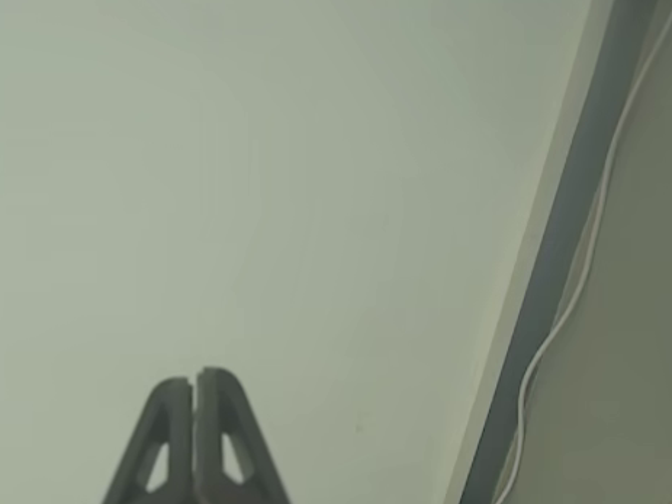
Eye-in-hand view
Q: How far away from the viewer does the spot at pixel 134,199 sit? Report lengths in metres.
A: 0.719 m
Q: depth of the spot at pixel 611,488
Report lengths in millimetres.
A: 814 mm
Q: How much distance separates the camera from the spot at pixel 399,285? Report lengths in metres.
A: 0.862 m
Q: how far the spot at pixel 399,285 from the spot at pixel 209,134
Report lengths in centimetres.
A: 29.0 cm
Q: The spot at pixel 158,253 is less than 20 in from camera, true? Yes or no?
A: no
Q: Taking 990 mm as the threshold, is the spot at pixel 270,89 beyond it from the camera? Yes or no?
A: no
